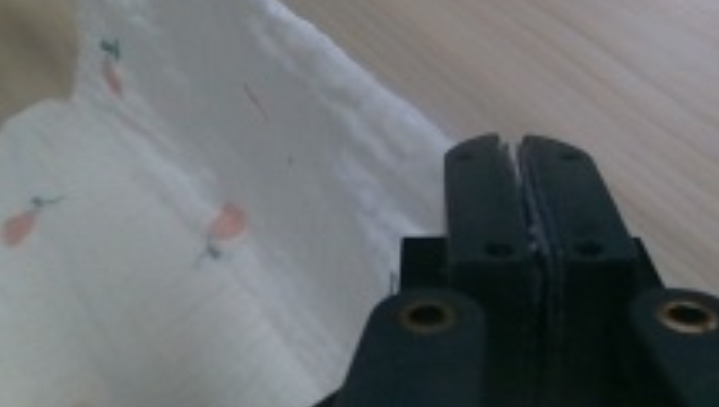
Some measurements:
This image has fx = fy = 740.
Along the camera's viewing axis, the cloth at (188, 167) is 0.30 m out.
The depth of the surface at (412, 25) is 0.34 m.
Given the surface at (49, 334) and the surface at (585, 167), the farther one from the lens is the surface at (49, 334).
In this image, the depth of the surface at (174, 154) is roughly 0.31 m.
The vector from the cloth at (188, 167) to the surface at (585, 167) has a length of 0.23 m.
Judging by eye, the surface at (679, 72) is 0.28 m from the camera.
Looking through the camera, the surface at (167, 164) is about 0.31 m away.
